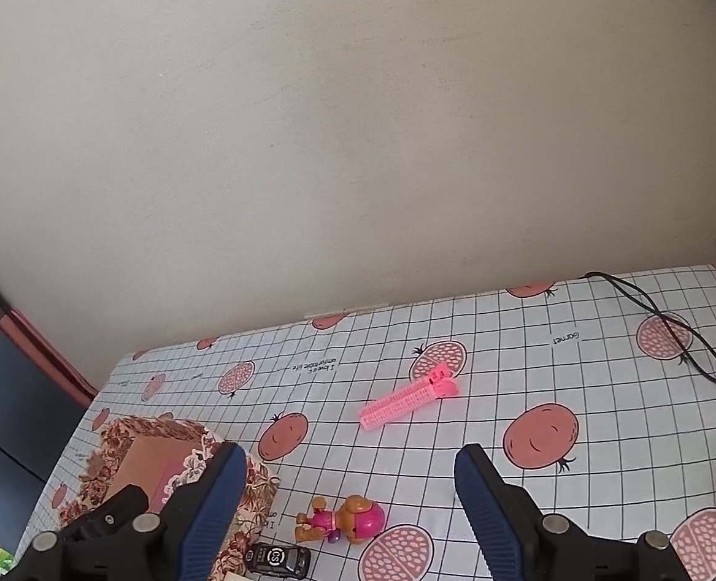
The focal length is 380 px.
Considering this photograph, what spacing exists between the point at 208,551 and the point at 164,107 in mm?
581

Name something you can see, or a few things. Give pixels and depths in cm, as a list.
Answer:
- toy puppy (343,520): 26.7 cm
- bench (555,382): 32.0 cm

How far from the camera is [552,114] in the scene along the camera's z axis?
35.0 centimetres

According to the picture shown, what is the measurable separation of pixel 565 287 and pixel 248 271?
50.3cm

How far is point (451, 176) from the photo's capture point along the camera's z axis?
443 millimetres

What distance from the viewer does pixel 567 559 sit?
0.055m

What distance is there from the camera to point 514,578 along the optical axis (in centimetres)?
5.9

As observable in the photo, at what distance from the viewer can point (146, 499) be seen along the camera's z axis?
170 millimetres

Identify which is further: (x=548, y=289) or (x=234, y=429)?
(x=234, y=429)

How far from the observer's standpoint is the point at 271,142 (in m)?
0.474

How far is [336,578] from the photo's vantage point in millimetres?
257

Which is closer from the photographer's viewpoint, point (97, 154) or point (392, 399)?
point (392, 399)

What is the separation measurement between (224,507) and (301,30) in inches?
18.03

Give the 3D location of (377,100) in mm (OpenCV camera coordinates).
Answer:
(23, -225, 404)

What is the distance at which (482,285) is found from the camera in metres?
0.531

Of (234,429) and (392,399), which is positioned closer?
(392,399)

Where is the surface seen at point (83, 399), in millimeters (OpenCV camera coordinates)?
(-1327, 475, 1411)

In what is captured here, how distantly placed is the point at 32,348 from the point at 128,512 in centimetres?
171.4
